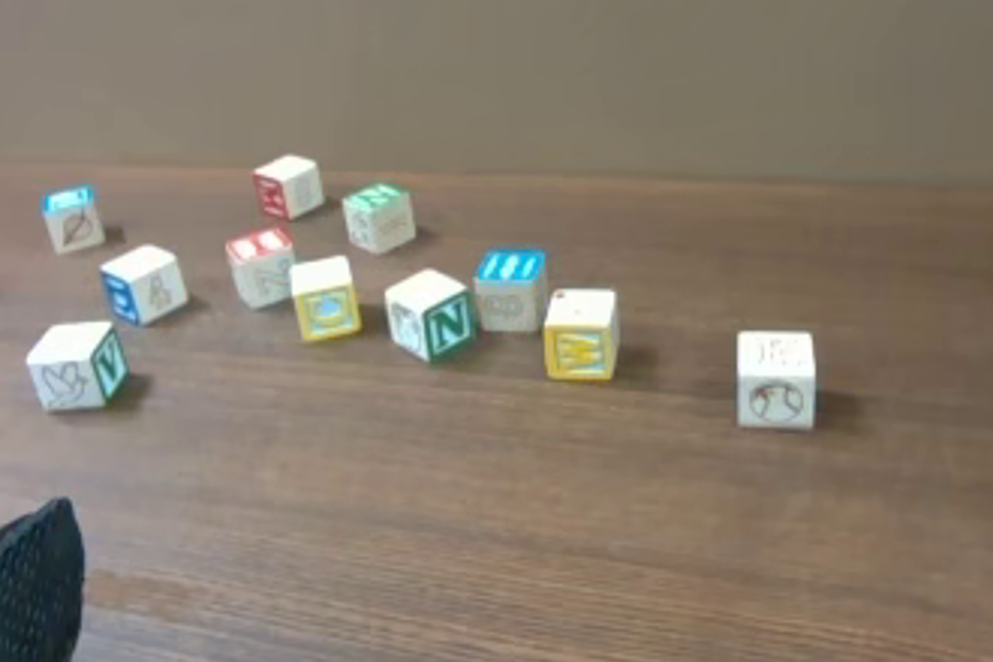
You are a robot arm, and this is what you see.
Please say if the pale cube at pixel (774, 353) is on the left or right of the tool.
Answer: Right
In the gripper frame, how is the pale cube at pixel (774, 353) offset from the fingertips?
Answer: 8.8 cm to the right, 14.9 cm down, 26.6 cm forward
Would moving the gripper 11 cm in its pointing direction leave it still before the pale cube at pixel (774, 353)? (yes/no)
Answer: Yes
